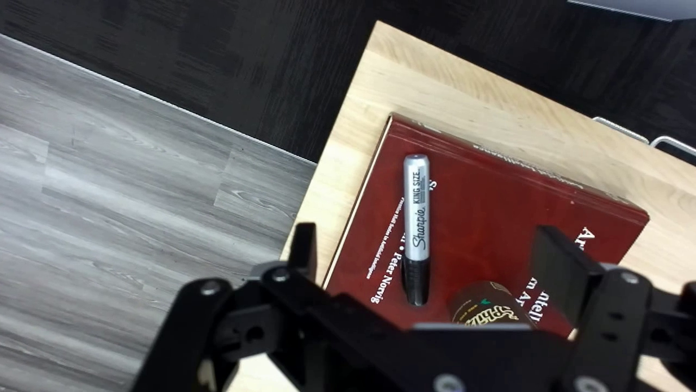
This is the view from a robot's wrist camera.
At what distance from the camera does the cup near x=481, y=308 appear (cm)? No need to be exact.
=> roughly 34 centimetres
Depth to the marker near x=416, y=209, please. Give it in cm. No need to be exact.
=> roughly 33 centimetres
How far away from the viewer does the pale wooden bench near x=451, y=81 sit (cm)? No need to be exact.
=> roughly 35 centimetres
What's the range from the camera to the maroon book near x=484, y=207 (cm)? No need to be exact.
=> roughly 35 centimetres
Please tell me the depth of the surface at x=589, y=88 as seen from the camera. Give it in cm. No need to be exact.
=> roughly 122 centimetres
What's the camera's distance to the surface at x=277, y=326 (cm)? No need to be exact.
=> roughly 12 centimetres
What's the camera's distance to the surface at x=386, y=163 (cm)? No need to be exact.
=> roughly 34 centimetres
